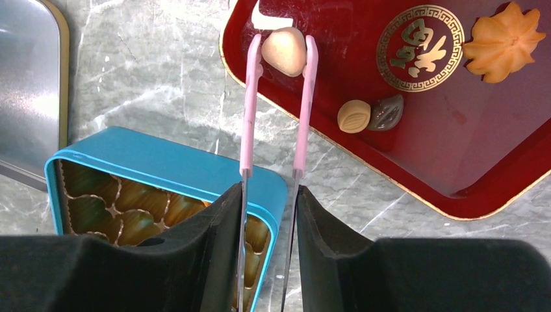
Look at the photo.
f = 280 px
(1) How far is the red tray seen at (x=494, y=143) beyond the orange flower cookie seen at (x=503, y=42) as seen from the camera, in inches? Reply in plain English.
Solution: Roughly 1.5 inches.
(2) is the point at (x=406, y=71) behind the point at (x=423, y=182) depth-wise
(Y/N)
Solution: N
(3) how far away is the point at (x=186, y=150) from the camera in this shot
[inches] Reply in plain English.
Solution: That's 9.7 inches.
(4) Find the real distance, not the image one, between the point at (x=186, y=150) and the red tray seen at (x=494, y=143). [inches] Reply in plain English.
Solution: About 9.6 inches.
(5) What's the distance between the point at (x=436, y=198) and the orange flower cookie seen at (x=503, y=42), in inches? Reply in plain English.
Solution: Straight line: 4.6 inches.
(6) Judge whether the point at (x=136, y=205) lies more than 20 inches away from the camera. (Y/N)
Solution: N
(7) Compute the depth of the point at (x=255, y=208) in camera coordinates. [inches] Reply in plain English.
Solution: Maybe 7.9 inches.
